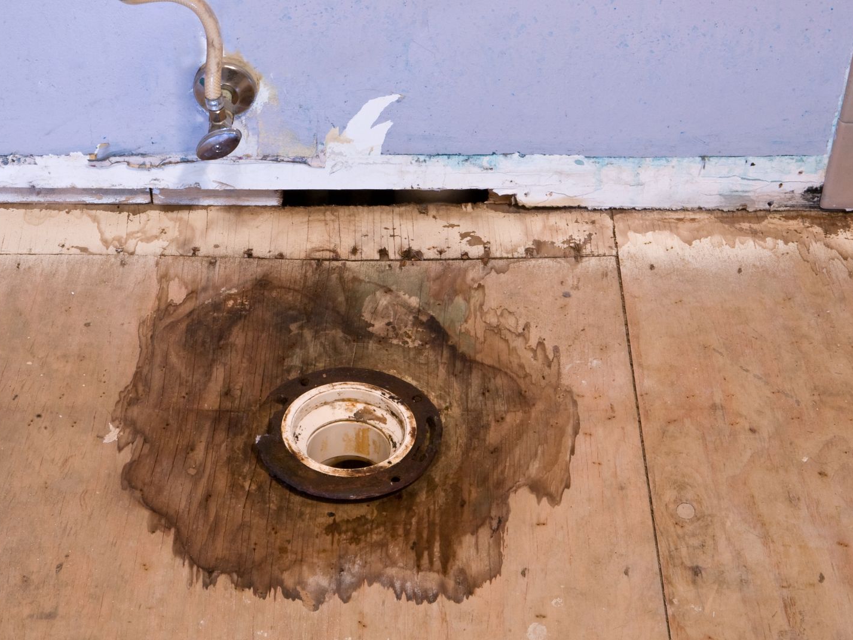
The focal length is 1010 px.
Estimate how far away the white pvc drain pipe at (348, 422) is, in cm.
117.6
